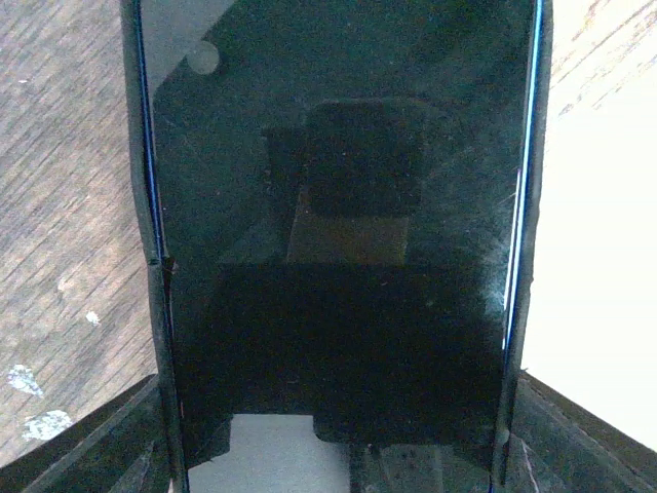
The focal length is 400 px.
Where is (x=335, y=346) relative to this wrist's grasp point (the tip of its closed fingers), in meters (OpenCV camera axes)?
(0.000, -0.014, -0.009)

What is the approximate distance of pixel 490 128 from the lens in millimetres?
78

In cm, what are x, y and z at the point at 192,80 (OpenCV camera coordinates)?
(-2.7, -3.3, 7.8)

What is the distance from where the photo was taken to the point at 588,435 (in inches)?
2.39

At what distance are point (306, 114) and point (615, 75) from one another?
6.4cm

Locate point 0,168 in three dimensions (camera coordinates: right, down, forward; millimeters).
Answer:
(-73, -18, 87)

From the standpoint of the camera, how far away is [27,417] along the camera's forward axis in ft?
0.326

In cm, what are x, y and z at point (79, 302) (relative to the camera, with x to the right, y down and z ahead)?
(-5.9, 1.2, 9.3)

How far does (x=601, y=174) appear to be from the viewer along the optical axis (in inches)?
3.39

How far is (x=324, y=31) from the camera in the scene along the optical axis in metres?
0.076

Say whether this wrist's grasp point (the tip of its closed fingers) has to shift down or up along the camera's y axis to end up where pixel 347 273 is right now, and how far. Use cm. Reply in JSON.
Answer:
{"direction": "up", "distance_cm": 3.0}

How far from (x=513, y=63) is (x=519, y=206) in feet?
0.091

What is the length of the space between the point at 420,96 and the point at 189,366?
74 millimetres

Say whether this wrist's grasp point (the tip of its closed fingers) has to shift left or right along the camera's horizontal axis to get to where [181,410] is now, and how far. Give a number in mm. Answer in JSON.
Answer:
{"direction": "left", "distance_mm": 35}

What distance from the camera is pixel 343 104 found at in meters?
0.078

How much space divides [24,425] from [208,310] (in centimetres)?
6.2

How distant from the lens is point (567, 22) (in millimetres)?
80

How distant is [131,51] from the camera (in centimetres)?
7.8

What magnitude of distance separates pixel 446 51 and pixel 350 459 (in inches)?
3.47

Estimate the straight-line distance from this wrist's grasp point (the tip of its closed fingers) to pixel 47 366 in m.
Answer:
0.070

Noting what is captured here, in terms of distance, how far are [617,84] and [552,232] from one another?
1.28 inches

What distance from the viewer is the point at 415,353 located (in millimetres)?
85
